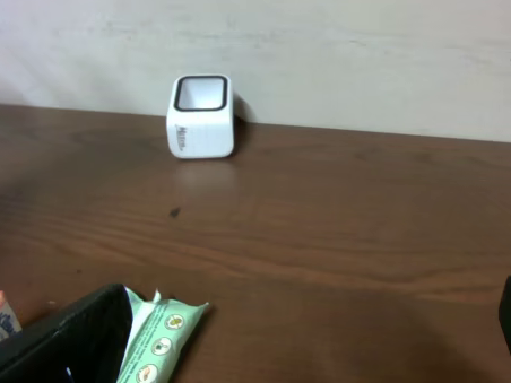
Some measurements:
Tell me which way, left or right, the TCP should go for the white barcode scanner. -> left
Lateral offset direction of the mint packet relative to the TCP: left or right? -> left
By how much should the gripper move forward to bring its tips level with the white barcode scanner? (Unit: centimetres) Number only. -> 40.5
